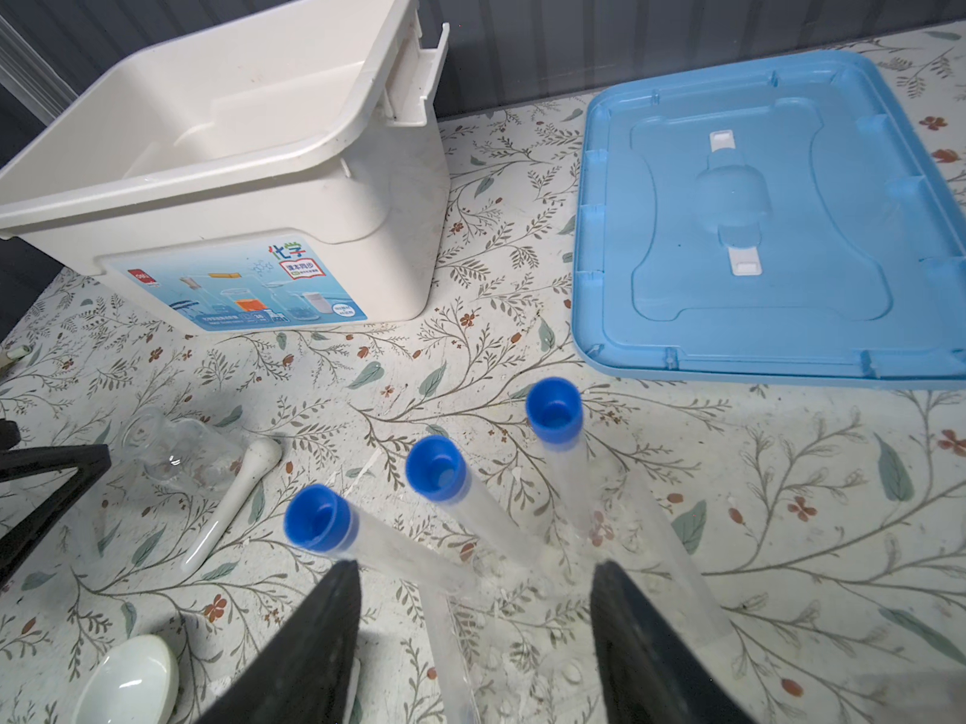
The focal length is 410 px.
- The box located at 296,206 and the rack located at 680,558: which one is farther from the gripper's fingertips?
= box
- Quick one: left or right to back the gripper off from the lid located at 783,220?
= left
- With the rack located at 680,558 as the reference, is the lid located at 783,220 down or up on screen?
= up
- Would the gripper's fingertips be past the lid located at 783,220 after a 50 centimeters push forward? (Y/N)
= Y.
